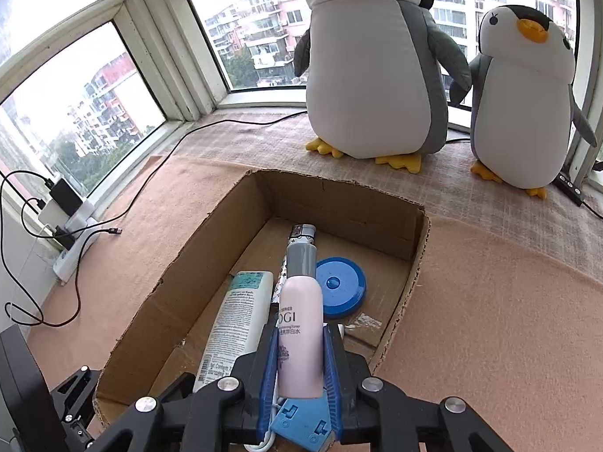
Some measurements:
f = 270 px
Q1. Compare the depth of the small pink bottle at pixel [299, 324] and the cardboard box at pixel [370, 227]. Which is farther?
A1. cardboard box

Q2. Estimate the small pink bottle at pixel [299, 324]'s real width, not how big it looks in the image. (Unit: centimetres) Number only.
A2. 1.9

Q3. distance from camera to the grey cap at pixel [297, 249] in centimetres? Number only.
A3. 13.7

